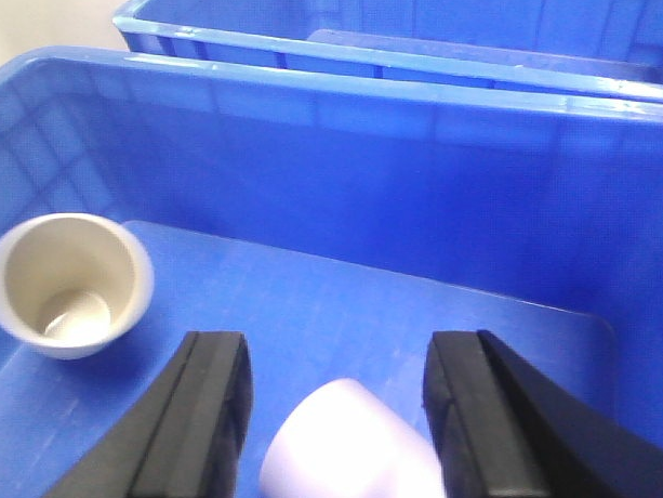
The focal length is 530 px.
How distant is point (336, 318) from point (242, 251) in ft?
0.33

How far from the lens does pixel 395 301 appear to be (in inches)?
15.15

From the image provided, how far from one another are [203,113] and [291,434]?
204 mm

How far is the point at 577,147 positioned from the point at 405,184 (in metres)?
0.10

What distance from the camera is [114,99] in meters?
0.36

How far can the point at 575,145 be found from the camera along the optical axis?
10.68 inches

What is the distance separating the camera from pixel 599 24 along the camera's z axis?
0.53 metres

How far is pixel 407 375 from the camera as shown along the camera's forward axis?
350 mm

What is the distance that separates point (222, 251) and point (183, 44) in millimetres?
157

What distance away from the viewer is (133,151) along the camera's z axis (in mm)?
391

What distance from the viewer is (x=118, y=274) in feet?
1.09

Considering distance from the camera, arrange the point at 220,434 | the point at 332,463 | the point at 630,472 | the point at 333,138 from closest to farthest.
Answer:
the point at 630,472 → the point at 220,434 → the point at 332,463 → the point at 333,138

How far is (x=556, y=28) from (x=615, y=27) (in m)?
0.06

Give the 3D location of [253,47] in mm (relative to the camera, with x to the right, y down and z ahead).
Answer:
(-51, -132, 344)

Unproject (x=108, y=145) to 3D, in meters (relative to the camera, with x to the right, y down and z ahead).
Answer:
(-0.165, -0.077, 0.394)

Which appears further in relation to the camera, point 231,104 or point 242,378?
point 231,104

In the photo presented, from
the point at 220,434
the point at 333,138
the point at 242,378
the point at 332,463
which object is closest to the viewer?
the point at 220,434

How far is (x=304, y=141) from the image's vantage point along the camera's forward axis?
1.082ft

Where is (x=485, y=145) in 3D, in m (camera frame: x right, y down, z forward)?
(0.083, -0.056, 0.289)

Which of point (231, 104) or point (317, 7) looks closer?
point (231, 104)

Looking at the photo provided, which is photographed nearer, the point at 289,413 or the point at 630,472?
the point at 630,472

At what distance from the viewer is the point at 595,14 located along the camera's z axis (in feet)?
1.73

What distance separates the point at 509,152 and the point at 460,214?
0.06 m
